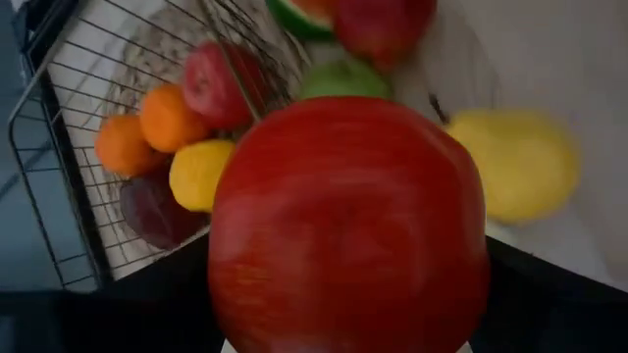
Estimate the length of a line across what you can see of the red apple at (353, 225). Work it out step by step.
Real size ≈ 6.1 cm
Endpoints: (212, 225), (483, 225)
Size in pixels = 483 − 212 = 271 px
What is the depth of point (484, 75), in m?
0.260
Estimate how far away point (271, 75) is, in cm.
32.6
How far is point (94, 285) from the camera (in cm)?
47.7
